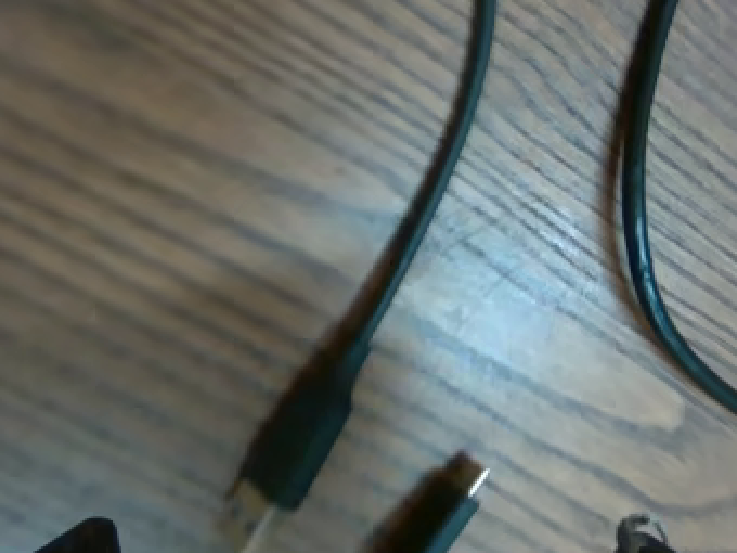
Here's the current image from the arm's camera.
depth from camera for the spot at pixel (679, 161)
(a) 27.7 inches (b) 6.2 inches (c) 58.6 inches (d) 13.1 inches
(b) 6.2 inches
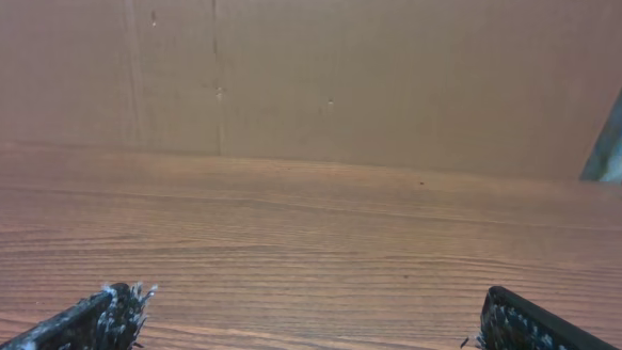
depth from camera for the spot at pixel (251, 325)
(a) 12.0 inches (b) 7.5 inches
(a) 12.0 inches
